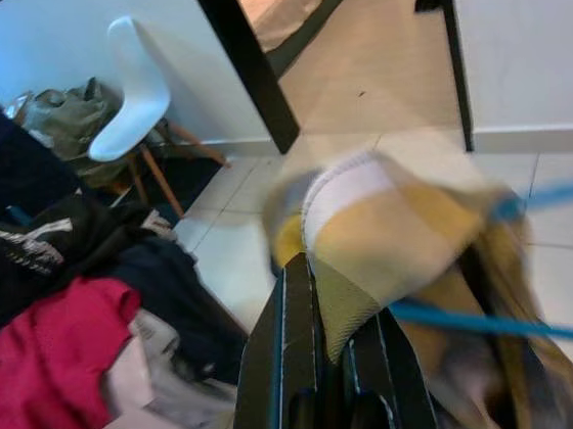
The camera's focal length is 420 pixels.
### Depth reading at pixel (137, 375), in cm?
39.4 cm.

### Let me know whether pixel (516, 32) is farther from the camera than 58 cm.
Yep.

### Relative to the camera, is pixel (282, 305) nearer than pixel (124, 222)?
Yep.

### Tell me the distance from the camera to pixel (472, 88). Answer in cm.
118.8 cm.

